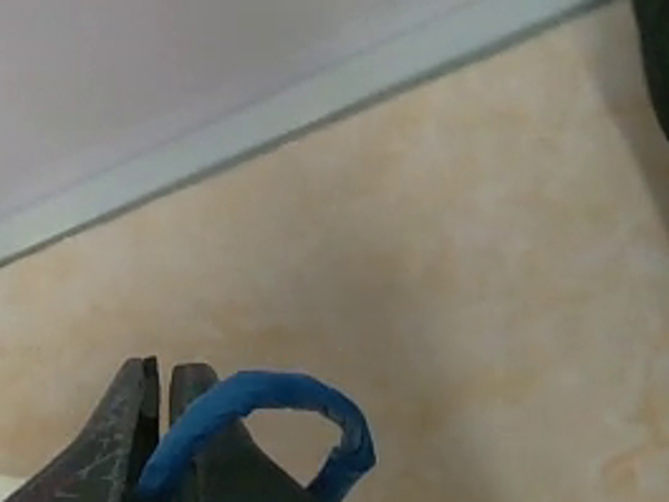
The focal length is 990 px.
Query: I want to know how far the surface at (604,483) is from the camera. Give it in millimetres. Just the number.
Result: 388
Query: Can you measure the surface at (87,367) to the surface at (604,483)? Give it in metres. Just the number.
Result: 0.232
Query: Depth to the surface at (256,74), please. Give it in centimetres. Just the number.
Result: 46.0
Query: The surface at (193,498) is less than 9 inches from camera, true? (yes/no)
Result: Yes.
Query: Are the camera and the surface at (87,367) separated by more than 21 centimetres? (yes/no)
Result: Yes.
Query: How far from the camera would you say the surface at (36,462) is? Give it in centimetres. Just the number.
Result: 46.1
